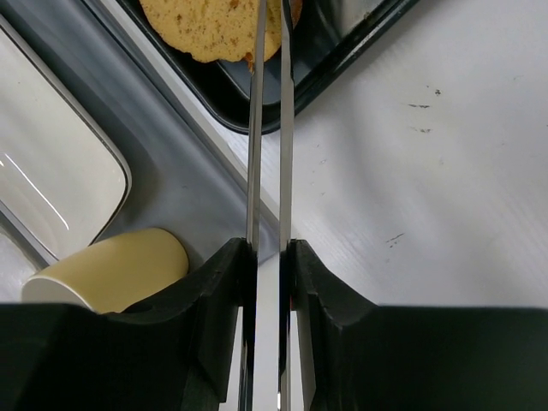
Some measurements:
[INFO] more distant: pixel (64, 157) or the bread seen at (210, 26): pixel (64, 157)
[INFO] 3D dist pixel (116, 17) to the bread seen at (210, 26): 3.8 inches
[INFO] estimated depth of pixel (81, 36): 9.4 inches
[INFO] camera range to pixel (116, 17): 9.4 inches
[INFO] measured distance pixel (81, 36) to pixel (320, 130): 7.3 inches
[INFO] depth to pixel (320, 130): 8.6 inches
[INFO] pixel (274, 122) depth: 7.9 inches
